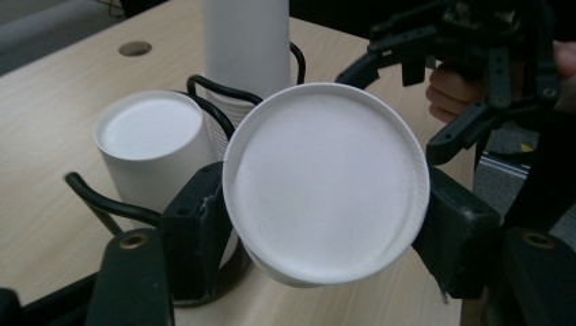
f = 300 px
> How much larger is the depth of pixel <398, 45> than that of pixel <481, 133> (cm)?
4.5
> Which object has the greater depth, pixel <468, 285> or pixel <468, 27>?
pixel <468, 27>
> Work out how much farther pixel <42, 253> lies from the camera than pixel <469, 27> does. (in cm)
5.5
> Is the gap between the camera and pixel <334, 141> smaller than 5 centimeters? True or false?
False
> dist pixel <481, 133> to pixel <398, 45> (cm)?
8.7
